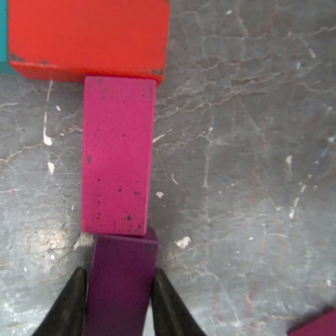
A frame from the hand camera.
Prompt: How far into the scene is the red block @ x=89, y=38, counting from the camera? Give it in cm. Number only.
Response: 6.4

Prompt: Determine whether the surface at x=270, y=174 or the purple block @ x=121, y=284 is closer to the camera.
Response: purple block @ x=121, y=284

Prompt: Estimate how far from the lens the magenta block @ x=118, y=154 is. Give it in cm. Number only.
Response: 7.4

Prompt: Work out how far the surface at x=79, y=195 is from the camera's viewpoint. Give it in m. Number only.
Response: 0.086

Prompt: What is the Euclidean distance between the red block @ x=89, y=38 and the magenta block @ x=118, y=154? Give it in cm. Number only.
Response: 4.1

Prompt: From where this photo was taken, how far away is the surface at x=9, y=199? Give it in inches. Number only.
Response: 3.0

